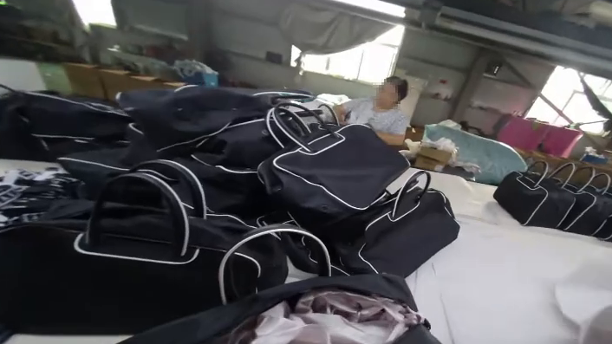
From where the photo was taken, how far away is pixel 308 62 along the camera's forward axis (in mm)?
7394

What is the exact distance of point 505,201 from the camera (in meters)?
1.33

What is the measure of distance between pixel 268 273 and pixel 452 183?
1597 millimetres

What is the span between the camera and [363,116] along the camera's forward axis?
169.0 cm

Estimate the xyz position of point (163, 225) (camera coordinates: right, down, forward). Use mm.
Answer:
(-255, 141, 613)

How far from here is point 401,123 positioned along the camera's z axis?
5.770ft

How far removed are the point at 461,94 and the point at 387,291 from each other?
8.43 m

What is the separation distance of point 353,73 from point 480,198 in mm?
6586

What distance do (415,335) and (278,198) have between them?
1.617 feet

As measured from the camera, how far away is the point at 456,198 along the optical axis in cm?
150.1

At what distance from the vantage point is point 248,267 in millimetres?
555

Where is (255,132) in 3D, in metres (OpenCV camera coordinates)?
(-0.121, -0.136, 0.851)

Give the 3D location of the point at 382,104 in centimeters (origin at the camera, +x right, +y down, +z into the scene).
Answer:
(47.9, -55.9, 173.5)

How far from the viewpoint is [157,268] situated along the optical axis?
0.68m

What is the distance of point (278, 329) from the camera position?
0.34m

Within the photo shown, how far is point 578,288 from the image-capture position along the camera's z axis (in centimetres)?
60.5

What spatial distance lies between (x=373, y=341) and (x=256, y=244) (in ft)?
1.55
